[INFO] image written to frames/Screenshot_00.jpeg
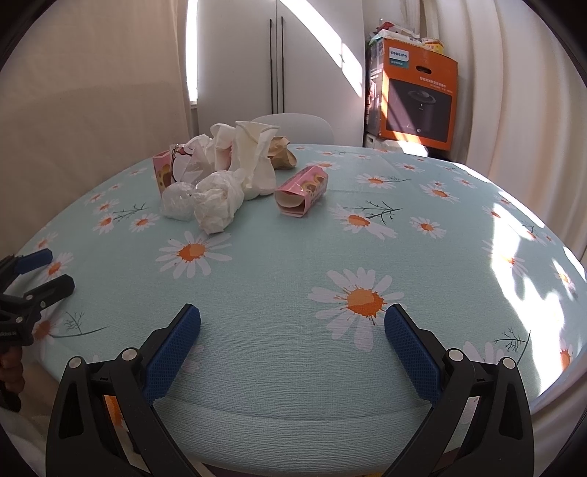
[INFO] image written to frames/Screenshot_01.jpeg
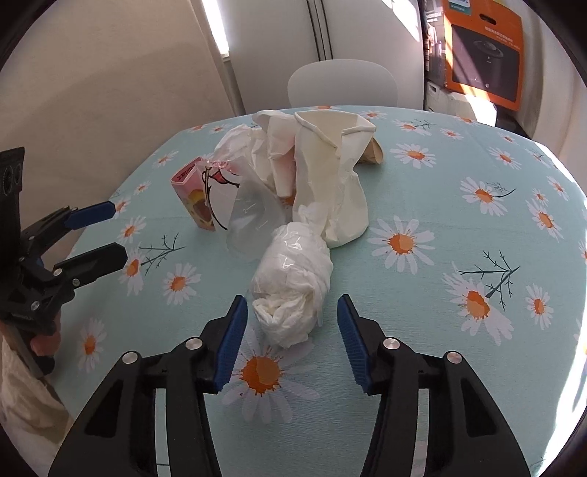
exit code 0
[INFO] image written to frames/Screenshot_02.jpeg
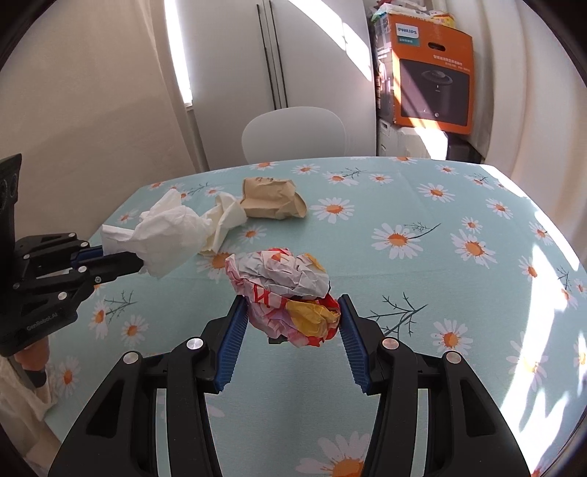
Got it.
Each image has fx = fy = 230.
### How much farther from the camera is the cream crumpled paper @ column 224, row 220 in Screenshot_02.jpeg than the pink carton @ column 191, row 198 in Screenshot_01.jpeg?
0.081 metres.

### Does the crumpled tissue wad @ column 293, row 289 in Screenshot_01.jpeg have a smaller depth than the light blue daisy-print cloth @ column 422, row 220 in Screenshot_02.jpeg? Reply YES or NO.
YES.

